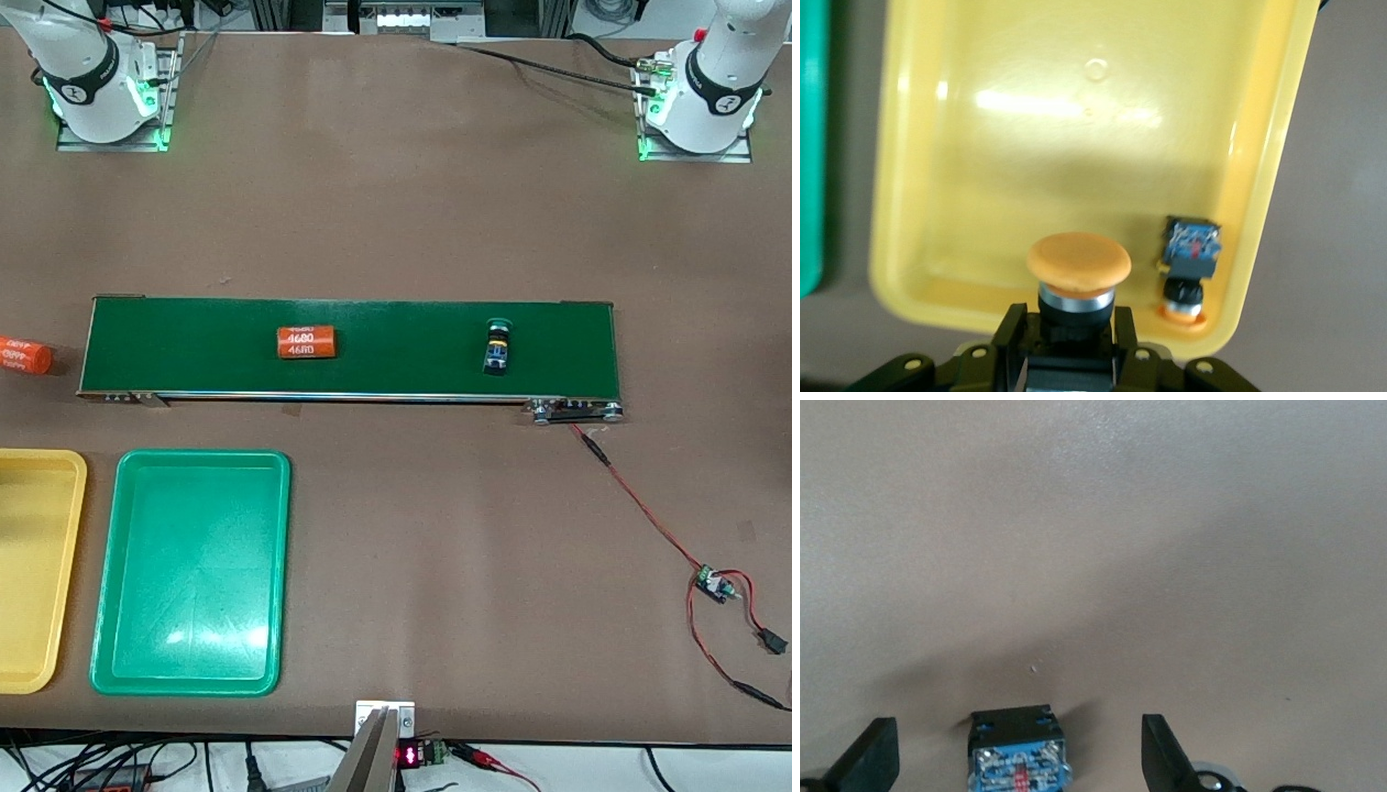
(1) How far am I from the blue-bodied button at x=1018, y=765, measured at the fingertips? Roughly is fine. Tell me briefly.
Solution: Measured at the fingertips, my distance to the blue-bodied button at x=1018, y=765 is 18 mm.
